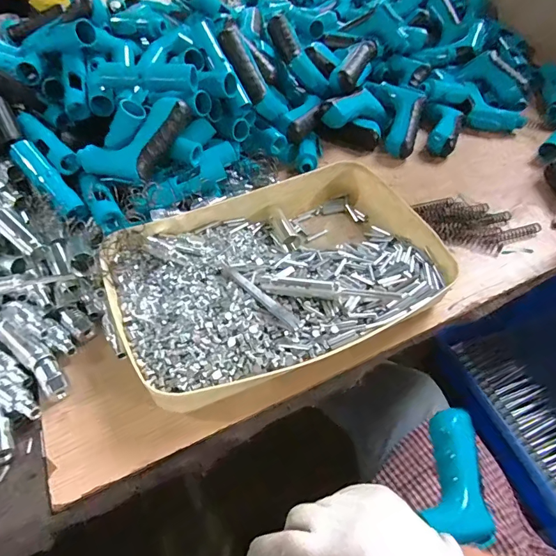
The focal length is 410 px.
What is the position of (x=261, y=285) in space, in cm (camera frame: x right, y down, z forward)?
(-1.7, 0.7, 40.4)

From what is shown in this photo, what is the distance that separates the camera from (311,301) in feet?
1.290

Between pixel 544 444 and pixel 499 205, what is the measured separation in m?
0.368

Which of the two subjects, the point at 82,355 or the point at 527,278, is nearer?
the point at 82,355

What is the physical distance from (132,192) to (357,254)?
27.1 cm

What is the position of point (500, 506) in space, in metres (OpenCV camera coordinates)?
(0.243, 0.250, 0.444)

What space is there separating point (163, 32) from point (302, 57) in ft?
0.680

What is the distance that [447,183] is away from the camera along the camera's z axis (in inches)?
22.94

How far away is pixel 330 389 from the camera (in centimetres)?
39.3

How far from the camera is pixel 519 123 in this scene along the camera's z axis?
660 mm

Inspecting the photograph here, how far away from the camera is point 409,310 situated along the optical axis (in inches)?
15.50

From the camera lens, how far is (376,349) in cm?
41.2

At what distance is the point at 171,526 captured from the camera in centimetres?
81.6

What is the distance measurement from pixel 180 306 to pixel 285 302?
0.103 m

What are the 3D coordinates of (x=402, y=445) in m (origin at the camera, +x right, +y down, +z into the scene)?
(0.152, 0.203, 0.493)

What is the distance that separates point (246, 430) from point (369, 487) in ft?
0.397

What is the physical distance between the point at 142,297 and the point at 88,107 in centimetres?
28.1

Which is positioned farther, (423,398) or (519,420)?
(519,420)

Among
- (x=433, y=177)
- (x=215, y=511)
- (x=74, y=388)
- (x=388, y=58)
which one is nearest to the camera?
(x=74, y=388)

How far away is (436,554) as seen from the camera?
26.1 cm

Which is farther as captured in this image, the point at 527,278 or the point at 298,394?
the point at 527,278

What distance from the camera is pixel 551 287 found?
0.711 meters

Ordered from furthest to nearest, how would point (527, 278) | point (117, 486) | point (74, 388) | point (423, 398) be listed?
point (423, 398)
point (527, 278)
point (74, 388)
point (117, 486)
